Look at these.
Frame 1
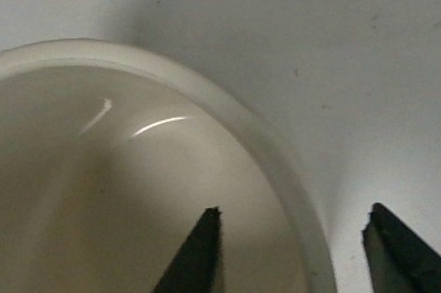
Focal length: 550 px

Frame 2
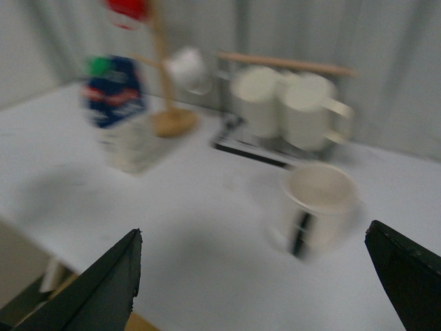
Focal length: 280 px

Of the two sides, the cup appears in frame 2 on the right.
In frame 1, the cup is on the left.
